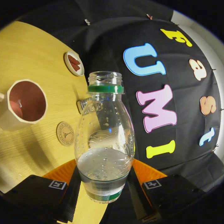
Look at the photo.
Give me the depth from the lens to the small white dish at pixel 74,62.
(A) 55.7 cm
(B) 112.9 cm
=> A
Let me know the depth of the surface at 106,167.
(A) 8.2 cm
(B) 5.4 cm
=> A
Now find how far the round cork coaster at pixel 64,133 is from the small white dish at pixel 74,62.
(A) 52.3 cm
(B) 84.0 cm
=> A
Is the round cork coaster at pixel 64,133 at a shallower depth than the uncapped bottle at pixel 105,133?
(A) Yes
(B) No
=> B
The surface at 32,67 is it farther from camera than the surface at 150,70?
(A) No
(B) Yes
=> A
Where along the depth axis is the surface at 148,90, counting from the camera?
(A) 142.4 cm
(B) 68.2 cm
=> B
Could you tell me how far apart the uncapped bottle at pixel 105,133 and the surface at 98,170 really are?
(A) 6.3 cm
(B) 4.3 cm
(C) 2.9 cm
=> B
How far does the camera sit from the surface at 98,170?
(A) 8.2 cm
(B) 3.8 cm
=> A
